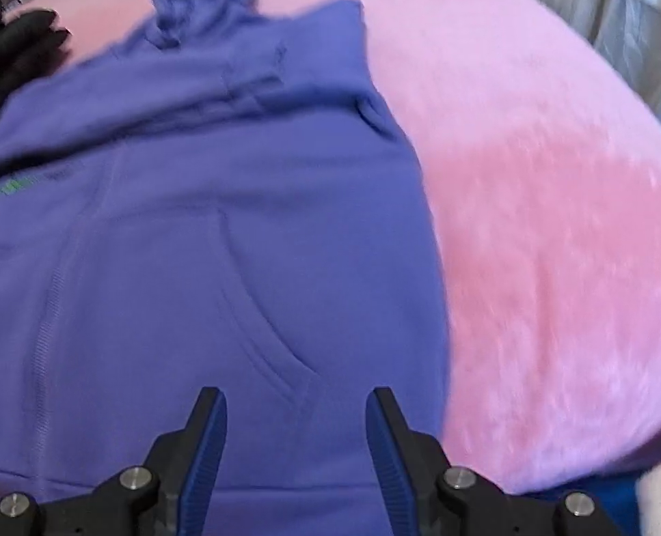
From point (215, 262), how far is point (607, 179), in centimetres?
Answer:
~30.7 centimetres
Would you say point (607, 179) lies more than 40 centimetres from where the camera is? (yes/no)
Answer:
No.
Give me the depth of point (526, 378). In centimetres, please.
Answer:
Estimated at 21.8 centimetres.
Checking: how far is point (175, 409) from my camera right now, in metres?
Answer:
0.208 metres from the camera.
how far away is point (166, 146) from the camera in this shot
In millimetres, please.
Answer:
Roughly 337 millimetres from the viewpoint.
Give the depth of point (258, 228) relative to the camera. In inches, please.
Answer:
It's about 10.5 inches away.
